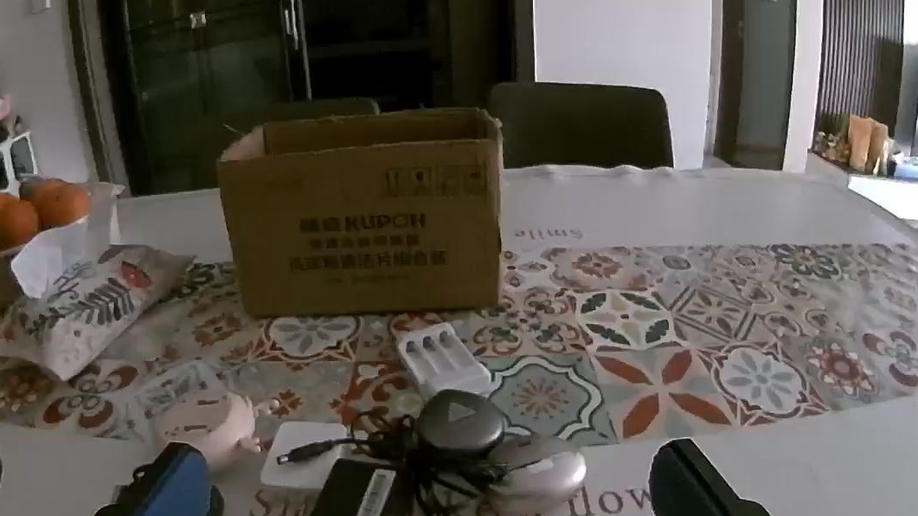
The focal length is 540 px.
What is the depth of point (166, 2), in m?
1.49
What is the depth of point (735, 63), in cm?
308.3
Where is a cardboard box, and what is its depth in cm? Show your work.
Location: (369, 214)
Edge pixels: (226, 220), (499, 206)
Size in the image = sqrt((499 - 226)**2 + (220 - 206)**2) = 273 px
Physical size ~ 22.2 cm
Distance = focal length * physical size / size in the image = 540 * 22.2 / 273 = 43.9 cm
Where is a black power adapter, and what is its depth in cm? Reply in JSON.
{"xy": [359, 511], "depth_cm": 25.4}
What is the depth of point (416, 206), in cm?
41.0
